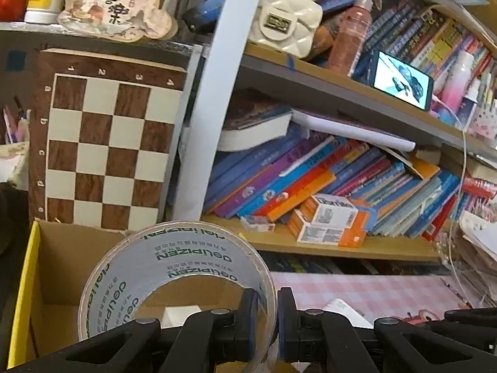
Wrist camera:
To grasp the box @ x=320, y=209, the gripper must open about 58 mm.
Physically, the box @ x=320, y=209 is about 107 mm in length.
Relative to the camera, the bookshelf @ x=279, y=241 sits at a depth of 589 mm.
The camera sees the chessboard at a depth of 285 mm.
